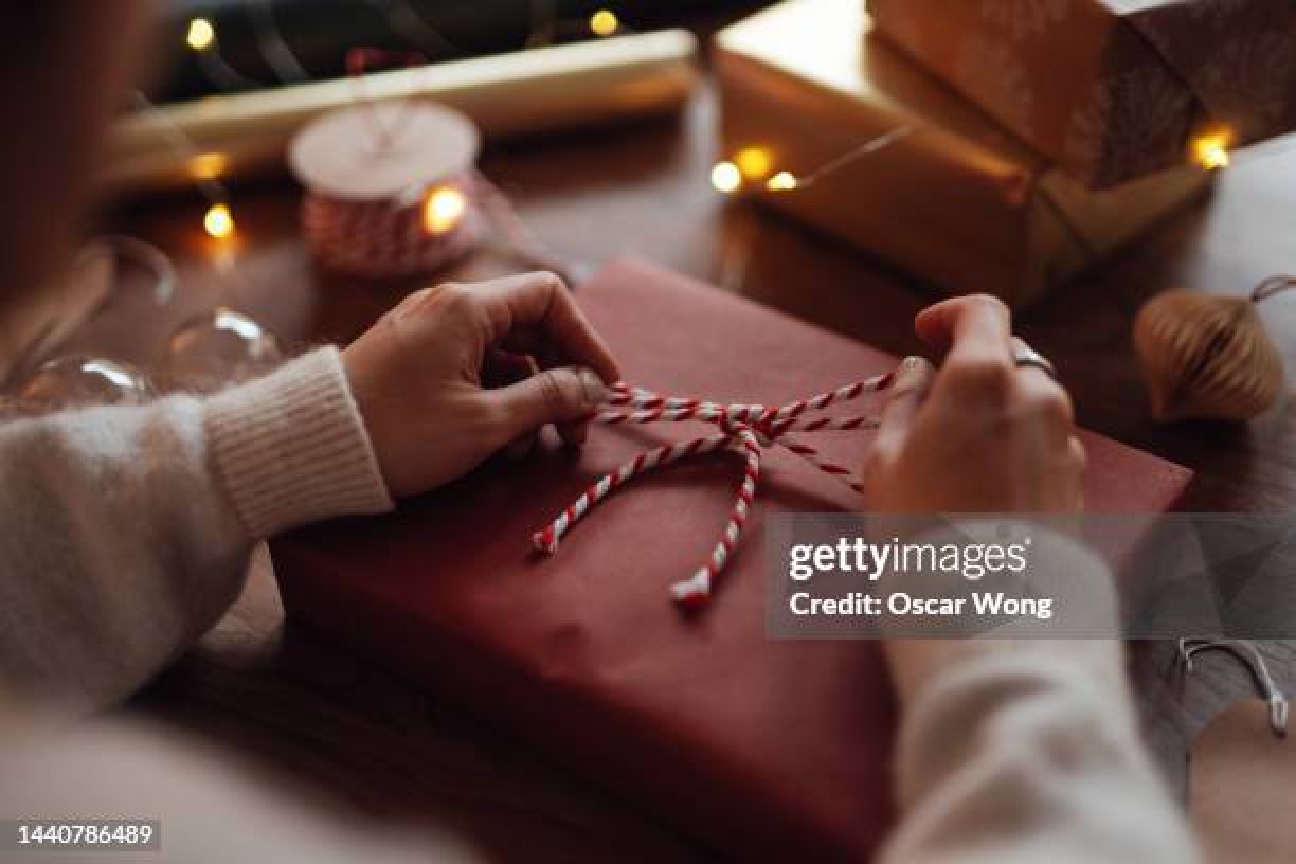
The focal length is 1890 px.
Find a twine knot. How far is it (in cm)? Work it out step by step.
Pixel: (735, 439)
Opposite edges: (532, 536), (888, 380)
Apparent span = √((888 − 532)² + (536 − 380)²) = 389 px
Actual span ≈ 15.1 cm
Depth = focal length × actual span ÷ apparent span = 1890 × 15.1 ÷ 389 = 73.4 cm
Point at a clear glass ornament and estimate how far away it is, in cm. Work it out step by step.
Pixel: (81, 384)
Opposite edges: (15, 392), (149, 382)
Apparent span = √((149 − 15)² + (392 − 382)²) = 134 px
Actual span ≈ 5.8 cm
Depth = focal length × actual span ÷ apparent span = 1890 × 5.8 ÷ 134 = 81.8 cm
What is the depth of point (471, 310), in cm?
72.3
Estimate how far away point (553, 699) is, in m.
0.668
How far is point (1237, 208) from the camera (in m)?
0.893
